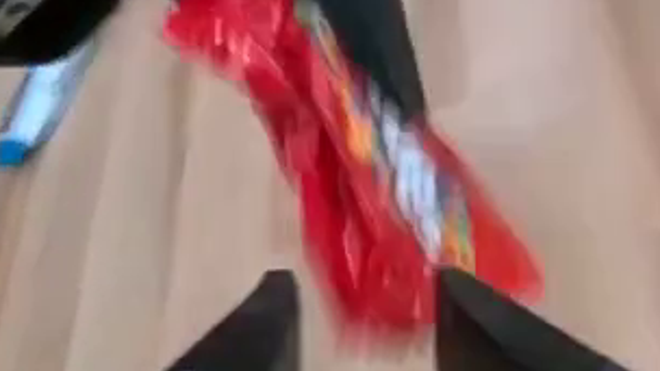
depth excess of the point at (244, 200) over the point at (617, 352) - 0.085 meters
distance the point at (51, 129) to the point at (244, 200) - 0.137 meters
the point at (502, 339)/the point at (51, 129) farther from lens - The point at (51, 129)
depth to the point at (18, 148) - 0.354 meters
